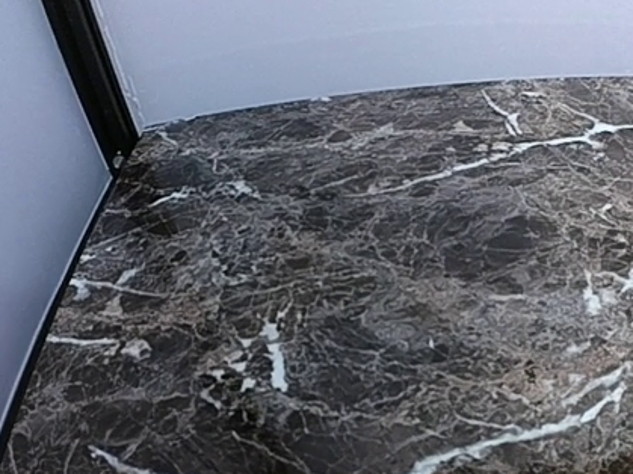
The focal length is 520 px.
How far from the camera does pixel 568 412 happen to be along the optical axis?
0.179 metres

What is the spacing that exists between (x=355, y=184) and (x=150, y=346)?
0.153 metres

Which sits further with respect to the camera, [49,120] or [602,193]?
[49,120]

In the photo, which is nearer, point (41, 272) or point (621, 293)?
point (621, 293)

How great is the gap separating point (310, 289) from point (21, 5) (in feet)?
1.037

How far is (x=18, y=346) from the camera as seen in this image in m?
0.297

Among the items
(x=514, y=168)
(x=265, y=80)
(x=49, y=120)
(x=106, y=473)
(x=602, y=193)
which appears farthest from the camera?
(x=265, y=80)

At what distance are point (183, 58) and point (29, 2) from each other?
0.470 feet

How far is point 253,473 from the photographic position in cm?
18.3

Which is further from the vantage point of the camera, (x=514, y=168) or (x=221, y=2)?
(x=221, y=2)

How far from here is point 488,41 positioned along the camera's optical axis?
0.406 m

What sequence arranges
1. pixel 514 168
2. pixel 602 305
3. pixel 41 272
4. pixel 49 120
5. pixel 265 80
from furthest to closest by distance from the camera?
pixel 265 80, pixel 49 120, pixel 41 272, pixel 514 168, pixel 602 305

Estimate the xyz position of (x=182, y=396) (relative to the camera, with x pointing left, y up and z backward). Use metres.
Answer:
(0.059, -0.070, -0.215)

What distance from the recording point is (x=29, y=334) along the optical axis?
0.311m

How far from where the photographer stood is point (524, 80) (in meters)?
0.390

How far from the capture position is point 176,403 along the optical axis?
21.2 cm

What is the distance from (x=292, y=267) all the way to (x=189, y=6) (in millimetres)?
261

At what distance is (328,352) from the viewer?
22.2 centimetres

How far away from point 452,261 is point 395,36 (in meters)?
0.239

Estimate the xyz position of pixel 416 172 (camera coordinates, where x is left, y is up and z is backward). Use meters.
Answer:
(-0.061, 0.039, -0.312)

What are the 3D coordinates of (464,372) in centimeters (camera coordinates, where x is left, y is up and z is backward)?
(-6.1, -5.5, -20.3)

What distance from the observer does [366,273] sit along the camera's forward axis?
25.5 cm

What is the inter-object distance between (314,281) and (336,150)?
0.121 meters
